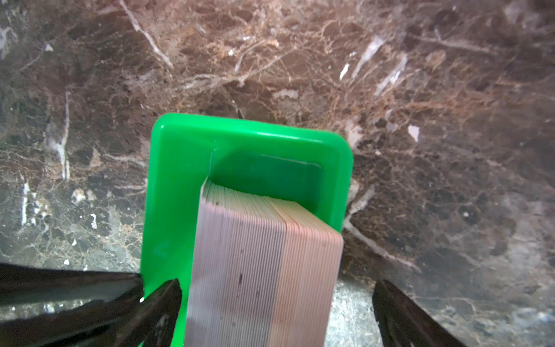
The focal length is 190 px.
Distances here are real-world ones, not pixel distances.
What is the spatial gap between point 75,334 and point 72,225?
0.15 metres

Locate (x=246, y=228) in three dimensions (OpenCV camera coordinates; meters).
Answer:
(-0.012, 0.018, 0.078)

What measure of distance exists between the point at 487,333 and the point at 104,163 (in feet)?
0.89

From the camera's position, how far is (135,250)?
154 mm

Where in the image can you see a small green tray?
(240, 129)

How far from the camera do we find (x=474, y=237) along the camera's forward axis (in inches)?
3.95

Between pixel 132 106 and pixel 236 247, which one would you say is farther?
pixel 132 106

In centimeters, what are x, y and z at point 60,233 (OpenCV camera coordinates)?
(-19.4, 4.5, 17.4)

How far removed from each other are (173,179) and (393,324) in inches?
4.69

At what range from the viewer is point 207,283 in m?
0.08

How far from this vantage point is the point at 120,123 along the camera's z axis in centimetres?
15.2

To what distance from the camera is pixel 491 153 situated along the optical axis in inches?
3.83

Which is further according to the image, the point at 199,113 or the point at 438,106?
the point at 199,113

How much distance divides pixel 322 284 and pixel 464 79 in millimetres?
118

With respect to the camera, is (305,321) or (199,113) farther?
(199,113)

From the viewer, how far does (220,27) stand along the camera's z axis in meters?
0.13

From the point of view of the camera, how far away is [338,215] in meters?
0.08

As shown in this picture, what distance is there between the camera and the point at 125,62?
149mm
